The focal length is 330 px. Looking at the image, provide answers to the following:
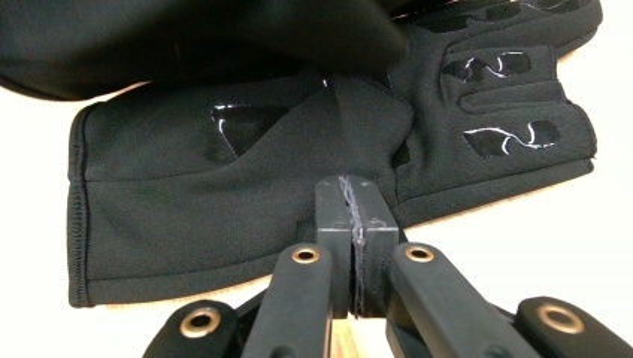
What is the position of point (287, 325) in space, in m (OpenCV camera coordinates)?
(-0.005, 0.023, 0.051)

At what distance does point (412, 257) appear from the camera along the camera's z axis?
0.067m

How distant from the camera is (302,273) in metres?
0.061

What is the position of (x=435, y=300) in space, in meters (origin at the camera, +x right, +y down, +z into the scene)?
(0.021, 0.021, 0.057)

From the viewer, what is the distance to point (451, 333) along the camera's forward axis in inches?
1.97

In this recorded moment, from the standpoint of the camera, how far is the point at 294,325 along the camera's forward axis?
0.169ft

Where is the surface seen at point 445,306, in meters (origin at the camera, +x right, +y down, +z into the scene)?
(0.022, 0.022, 0.055)

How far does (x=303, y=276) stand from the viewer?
6.1 cm

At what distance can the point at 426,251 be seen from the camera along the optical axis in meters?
0.068

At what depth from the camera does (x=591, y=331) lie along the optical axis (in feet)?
0.165

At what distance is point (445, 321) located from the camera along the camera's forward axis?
52mm

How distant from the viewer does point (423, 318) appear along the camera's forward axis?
5.7cm
